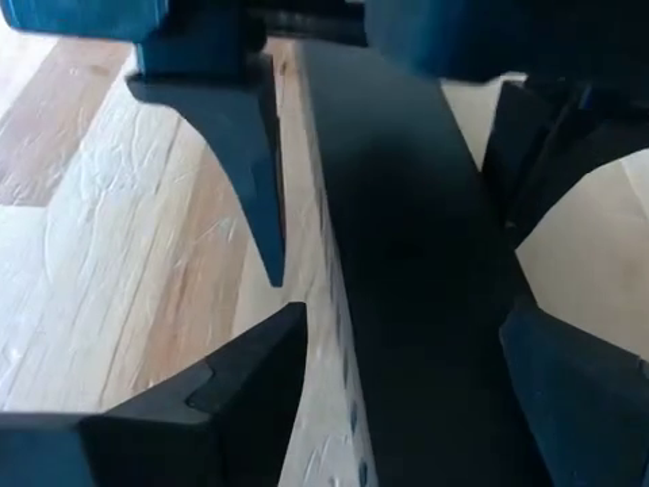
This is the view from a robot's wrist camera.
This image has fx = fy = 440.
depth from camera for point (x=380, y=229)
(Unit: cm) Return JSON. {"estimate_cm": 12.4}
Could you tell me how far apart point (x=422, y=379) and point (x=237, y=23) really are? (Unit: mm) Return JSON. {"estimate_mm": 89}
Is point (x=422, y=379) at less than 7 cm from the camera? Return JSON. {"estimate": false}
